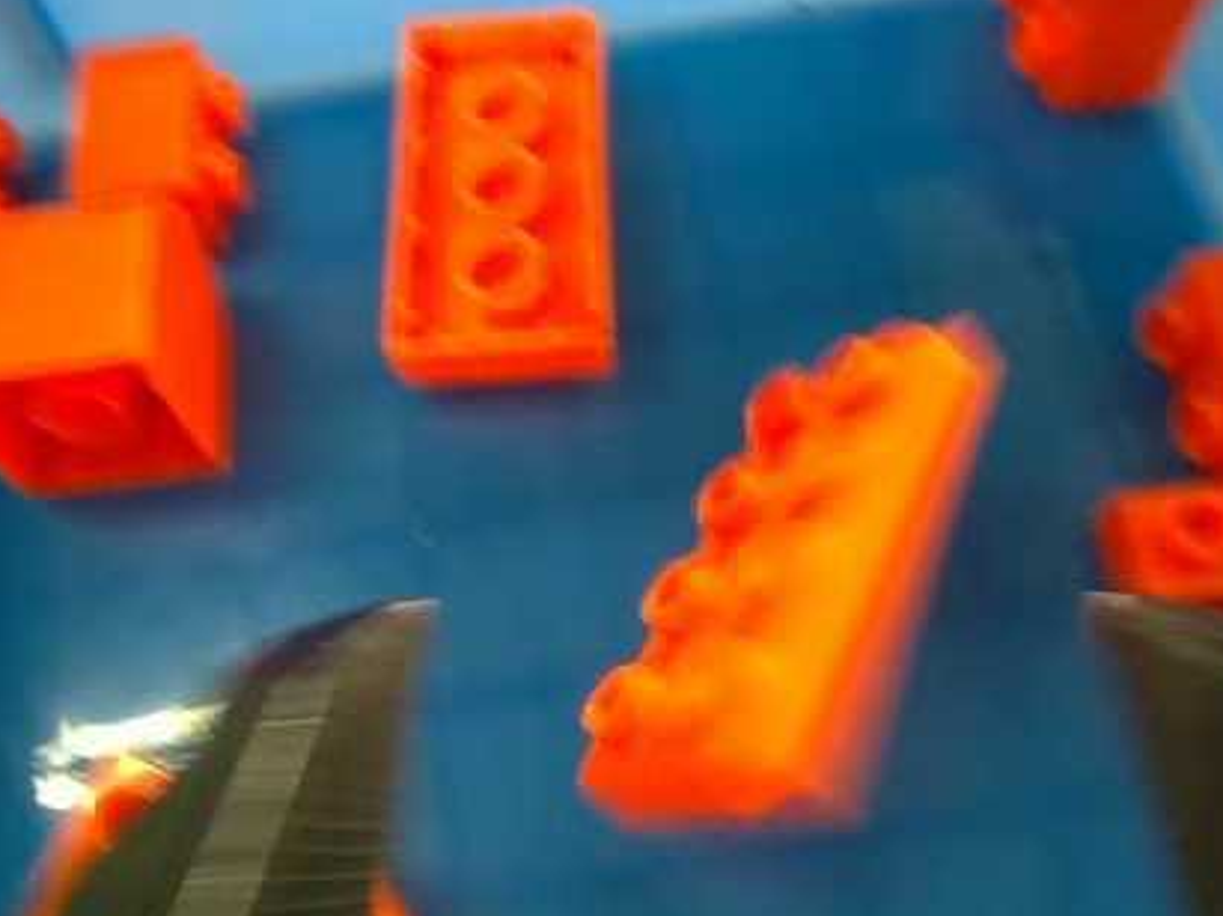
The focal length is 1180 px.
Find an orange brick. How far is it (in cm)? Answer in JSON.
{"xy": [498, 292], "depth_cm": 17.5}
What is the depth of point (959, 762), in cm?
15.5
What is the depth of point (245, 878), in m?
0.067
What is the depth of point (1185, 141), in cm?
19.3
